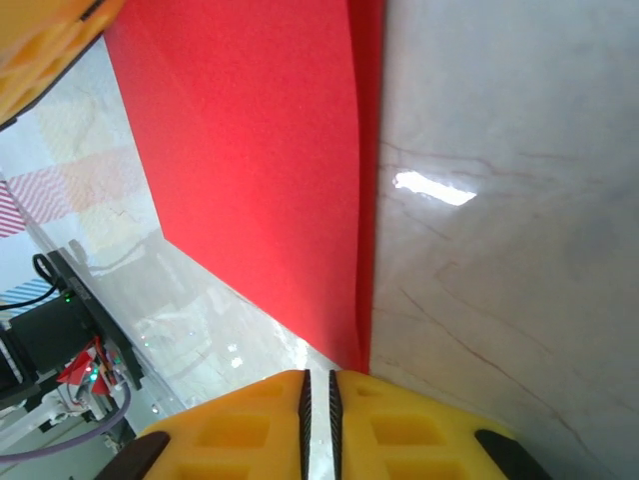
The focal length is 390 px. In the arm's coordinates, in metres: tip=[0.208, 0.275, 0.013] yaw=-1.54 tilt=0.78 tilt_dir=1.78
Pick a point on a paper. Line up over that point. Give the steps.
Paper: at (250, 150)
Where the gripper would land: (336, 376)
Offset right in the picture ≈ -0.021 m
Offset up in the picture ≈ 0.053 m
Picture right, in the arm's axes = (cos(yaw), sin(yaw)) = (cos(-1.54), sin(-1.54)) = (0.031, -1.000)
Picture up, in the arm's axes = (-sin(yaw), cos(yaw)) = (1.000, 0.031)
Move = offset right * picture right + offset up * picture up = -0.021 * (0.031, -1.000) + 0.053 * (1.000, 0.031) = (0.052, 0.023) m
New position = tip + move = (0.208, 0.275) + (0.052, 0.023) = (0.260, 0.298) m
Length of the move = sqrt(0.052^2 + 0.023^2) = 0.057 m
Already lined up (within 0.02 m)? 0.057 >= 0.02, so no
